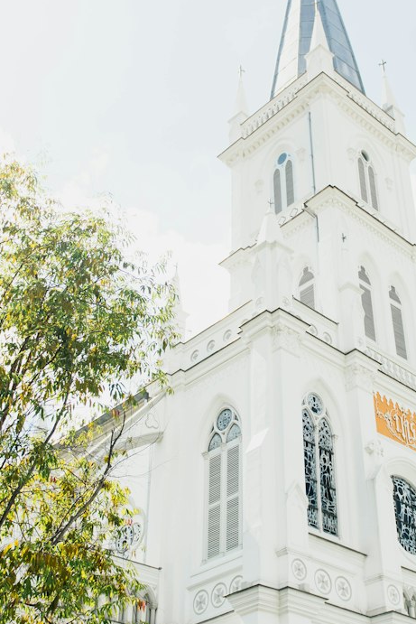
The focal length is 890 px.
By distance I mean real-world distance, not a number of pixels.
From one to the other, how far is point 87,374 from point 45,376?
49 centimetres

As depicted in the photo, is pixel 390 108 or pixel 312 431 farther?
pixel 390 108

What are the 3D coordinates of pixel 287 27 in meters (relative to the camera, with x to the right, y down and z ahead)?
(3.06, -10.88, 33.99)

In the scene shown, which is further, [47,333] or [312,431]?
[312,431]

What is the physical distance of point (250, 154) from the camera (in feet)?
97.1

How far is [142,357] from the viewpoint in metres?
11.5

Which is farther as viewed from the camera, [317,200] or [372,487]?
[317,200]

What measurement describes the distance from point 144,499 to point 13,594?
11.2m

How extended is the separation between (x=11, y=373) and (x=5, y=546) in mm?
2015

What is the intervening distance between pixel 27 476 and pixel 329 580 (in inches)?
376

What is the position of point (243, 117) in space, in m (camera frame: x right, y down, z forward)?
(1.23, -6.63, 30.39)

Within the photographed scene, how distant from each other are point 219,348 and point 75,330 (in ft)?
33.6

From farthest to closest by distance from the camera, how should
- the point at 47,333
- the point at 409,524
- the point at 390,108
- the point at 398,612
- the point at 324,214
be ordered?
the point at 390,108, the point at 324,214, the point at 409,524, the point at 398,612, the point at 47,333

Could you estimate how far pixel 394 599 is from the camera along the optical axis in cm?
1787

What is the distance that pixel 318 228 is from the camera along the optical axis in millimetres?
24760

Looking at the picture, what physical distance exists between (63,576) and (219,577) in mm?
8903

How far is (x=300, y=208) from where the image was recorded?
2562cm

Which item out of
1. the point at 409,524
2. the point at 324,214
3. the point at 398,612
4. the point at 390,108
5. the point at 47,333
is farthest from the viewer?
the point at 390,108

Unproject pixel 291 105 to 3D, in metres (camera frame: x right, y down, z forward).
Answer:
(2.69, -6.65, 28.53)

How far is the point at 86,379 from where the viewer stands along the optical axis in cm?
1079

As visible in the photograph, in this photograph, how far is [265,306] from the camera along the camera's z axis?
65.0 feet

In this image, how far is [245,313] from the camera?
813 inches

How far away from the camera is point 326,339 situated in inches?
823
